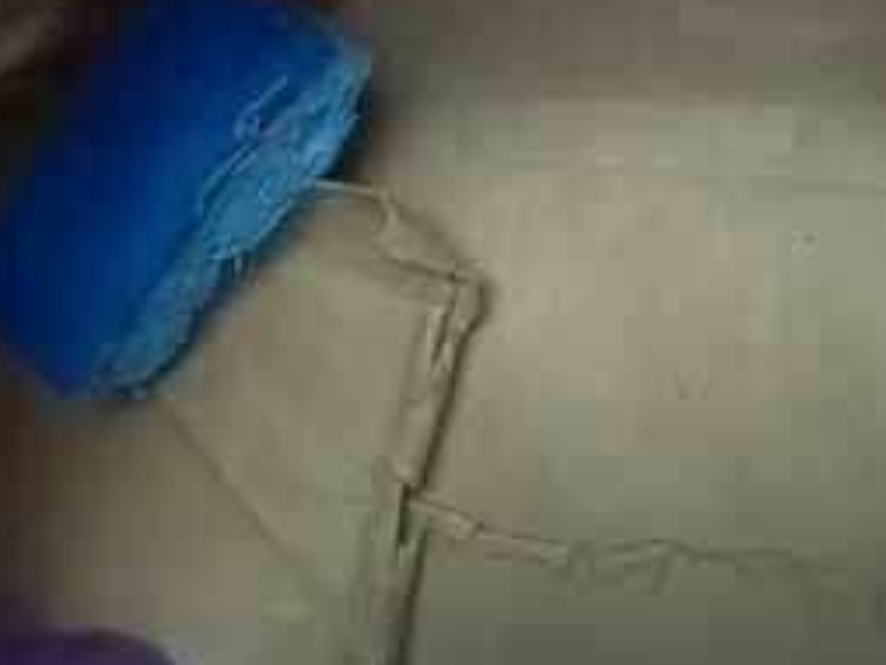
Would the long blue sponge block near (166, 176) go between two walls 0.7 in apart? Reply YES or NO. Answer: NO
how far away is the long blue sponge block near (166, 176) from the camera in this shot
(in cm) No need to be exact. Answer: 17 cm
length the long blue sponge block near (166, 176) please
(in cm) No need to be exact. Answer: 7 cm
